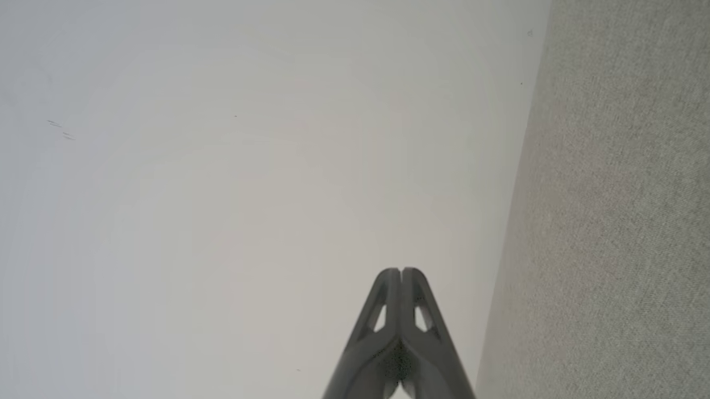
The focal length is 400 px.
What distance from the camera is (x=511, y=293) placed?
1.265ft

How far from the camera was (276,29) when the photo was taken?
527mm

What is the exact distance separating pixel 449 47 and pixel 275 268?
40.5 centimetres

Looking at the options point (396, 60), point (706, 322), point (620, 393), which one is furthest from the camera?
point (396, 60)

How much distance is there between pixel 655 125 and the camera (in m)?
0.18

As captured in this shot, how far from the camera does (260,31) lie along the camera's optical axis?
0.53m

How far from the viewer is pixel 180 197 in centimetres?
59.4

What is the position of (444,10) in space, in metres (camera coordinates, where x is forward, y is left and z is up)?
(0.510, -0.115, 0.244)

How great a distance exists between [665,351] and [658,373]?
1.3cm

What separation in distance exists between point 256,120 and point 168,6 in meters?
0.17

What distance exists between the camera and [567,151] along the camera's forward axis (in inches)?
10.55

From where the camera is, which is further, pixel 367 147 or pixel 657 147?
pixel 367 147

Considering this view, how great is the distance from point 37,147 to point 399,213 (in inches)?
19.87

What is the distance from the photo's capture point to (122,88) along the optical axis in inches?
21.63

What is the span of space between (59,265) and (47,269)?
0.02 metres

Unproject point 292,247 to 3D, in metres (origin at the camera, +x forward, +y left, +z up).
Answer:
(0.612, 0.093, -0.073)

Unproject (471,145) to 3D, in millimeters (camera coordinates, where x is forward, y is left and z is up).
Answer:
(553, -165, 76)

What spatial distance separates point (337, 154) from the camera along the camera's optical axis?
0.57 m

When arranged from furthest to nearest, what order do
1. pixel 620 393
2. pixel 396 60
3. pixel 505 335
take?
pixel 396 60, pixel 505 335, pixel 620 393

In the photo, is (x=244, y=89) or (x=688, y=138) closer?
(x=688, y=138)

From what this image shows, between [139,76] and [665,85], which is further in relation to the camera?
[139,76]

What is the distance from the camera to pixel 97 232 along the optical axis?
0.61 metres

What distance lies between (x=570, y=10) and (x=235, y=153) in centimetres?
44.1
